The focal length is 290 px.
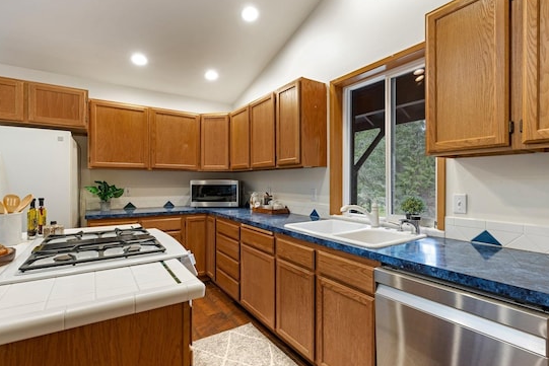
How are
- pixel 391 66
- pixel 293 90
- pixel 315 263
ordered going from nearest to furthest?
1. pixel 315 263
2. pixel 391 66
3. pixel 293 90

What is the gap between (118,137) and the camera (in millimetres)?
3386

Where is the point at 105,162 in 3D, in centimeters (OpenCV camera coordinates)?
(-191, -23, 333)

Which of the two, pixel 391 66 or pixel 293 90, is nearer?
pixel 391 66

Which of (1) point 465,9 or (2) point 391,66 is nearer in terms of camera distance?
(1) point 465,9

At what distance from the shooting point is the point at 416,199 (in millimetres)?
1921

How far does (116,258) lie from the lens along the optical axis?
1230 millimetres

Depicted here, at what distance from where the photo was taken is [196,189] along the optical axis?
381 centimetres

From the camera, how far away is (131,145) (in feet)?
11.4

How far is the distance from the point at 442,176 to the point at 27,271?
2.10 metres

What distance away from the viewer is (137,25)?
2.79 meters

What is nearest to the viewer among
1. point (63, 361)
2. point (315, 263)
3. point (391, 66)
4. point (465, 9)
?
point (63, 361)

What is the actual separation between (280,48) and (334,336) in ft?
9.73

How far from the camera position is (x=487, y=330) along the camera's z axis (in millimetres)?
983

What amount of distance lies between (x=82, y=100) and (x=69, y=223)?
1.28 meters

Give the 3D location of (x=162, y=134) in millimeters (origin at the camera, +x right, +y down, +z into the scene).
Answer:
(-1394, -609, 3665)

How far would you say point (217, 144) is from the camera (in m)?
3.85

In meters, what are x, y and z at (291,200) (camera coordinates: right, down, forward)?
(0.20, 0.19, 3.17)

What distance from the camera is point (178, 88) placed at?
3.92 m

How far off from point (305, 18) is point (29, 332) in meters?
3.18

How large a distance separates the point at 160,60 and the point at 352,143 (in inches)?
92.8

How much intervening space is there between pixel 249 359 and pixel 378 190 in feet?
5.29
